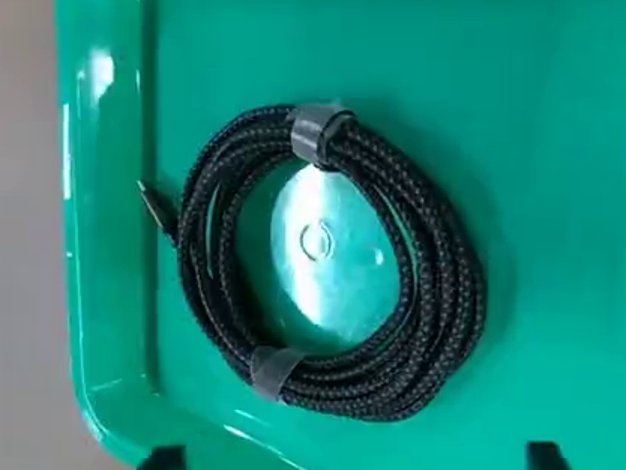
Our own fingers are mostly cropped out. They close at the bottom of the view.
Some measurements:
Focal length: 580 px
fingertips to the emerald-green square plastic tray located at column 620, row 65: 13.5 cm
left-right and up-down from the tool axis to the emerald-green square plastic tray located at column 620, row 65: right by 7.7 cm, then up by 10.6 cm
